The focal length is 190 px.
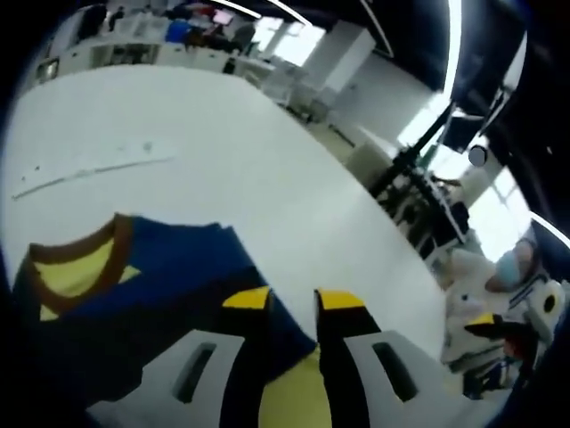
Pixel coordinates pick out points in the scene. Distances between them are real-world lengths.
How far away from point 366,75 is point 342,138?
1870 mm

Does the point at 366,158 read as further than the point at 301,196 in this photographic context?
Yes

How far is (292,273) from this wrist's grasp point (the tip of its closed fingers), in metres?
0.08

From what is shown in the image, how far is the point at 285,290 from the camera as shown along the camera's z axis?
0.608ft

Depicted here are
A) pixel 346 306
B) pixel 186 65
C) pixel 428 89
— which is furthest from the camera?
pixel 428 89

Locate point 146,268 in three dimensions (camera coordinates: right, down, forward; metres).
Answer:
(-0.122, 0.050, 0.118)

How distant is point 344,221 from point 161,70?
0.75 m

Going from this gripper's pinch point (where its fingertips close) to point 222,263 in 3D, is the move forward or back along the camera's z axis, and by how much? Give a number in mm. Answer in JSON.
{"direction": "forward", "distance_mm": 37}

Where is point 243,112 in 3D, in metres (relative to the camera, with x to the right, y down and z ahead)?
(-0.127, -0.251, 0.439)

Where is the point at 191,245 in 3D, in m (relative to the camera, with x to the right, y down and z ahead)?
(-0.093, 0.034, 0.157)

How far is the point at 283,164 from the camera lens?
0.36 meters

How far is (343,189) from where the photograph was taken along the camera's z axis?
424 mm

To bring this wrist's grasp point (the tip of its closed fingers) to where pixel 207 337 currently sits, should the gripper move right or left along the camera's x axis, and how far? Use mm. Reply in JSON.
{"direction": "left", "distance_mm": 32}

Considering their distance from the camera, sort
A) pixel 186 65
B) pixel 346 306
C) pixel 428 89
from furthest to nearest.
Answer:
pixel 428 89 > pixel 186 65 > pixel 346 306

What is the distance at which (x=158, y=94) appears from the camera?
0.30 metres

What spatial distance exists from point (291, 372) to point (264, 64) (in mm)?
3310

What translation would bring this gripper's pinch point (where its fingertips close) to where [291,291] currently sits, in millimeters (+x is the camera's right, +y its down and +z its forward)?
(2, 37, 64)

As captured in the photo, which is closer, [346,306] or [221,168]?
[346,306]

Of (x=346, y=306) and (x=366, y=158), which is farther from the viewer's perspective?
(x=366, y=158)

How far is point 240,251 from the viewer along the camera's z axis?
0.579 ft

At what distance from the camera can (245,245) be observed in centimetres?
19.8

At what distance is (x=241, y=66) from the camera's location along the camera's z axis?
99.39 inches

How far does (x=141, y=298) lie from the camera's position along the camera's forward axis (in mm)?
101

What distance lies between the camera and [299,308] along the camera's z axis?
7.02 inches

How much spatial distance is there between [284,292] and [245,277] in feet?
0.15

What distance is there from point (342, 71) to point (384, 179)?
3798 millimetres

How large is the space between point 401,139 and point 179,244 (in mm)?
4773
